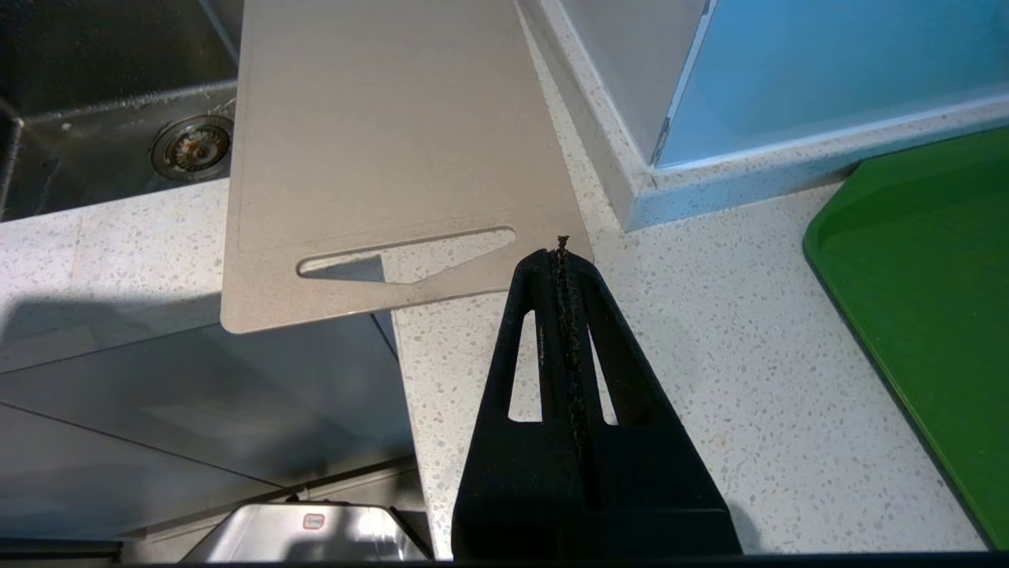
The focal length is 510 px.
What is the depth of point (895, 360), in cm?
32.3
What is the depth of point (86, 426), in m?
0.48
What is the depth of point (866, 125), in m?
0.35
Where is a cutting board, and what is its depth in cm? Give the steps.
Pixel: (397, 151)
Edge pixels: (232, 169), (549, 117)
Size in pixels = sqrt((549 - 232)^2 + (169 - 117)^2) = 321 px
True size: about 24.9 cm
Depth = focal length * true size / size in pixels = 510 * 24.9 / 321 = 39.6 cm
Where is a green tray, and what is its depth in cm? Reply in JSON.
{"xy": [905, 243], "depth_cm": 36.5}
